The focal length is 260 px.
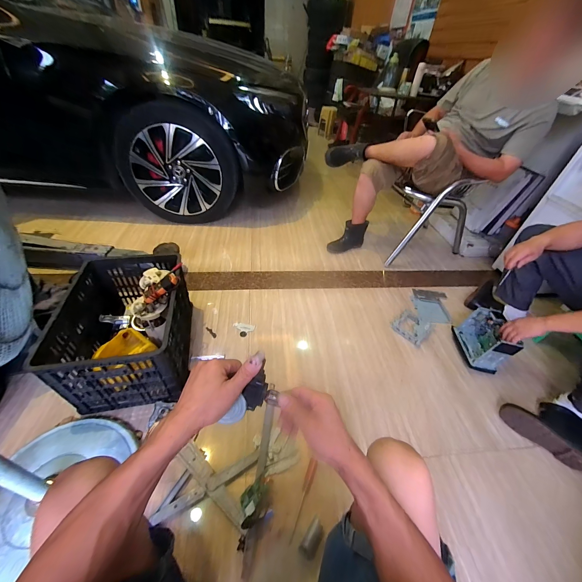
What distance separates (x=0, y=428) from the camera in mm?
767

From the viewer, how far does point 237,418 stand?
395 millimetres

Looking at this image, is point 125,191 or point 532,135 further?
point 125,191

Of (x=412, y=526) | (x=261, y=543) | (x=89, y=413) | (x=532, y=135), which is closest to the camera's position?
(x=412, y=526)

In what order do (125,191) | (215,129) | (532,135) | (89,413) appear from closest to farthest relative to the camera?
(89,413) → (532,135) → (215,129) → (125,191)

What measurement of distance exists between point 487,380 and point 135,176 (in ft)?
6.800

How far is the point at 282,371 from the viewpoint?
99.3cm

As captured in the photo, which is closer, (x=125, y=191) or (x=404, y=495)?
(x=404, y=495)

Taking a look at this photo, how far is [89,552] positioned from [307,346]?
0.851m

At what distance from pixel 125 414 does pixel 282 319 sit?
0.662 m

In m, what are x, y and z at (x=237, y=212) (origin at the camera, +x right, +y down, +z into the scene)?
(-0.378, -0.562, 1.867)

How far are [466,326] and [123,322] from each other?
1.413 metres

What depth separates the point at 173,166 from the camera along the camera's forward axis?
1.553 meters

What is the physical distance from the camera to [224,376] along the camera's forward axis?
14.63 inches

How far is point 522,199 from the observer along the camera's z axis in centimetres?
149.5

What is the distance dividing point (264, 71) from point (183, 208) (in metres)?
1.346

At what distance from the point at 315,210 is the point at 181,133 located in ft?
3.284

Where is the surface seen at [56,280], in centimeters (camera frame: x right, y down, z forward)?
(-104.0, -4.8, 116.0)

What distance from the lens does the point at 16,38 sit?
1.520m

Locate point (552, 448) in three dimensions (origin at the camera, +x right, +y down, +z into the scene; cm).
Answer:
(82.2, 49.5, 82.3)

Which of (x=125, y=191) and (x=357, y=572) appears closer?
(x=357, y=572)

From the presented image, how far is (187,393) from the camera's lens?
36.9 centimetres

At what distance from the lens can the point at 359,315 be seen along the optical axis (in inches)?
48.99
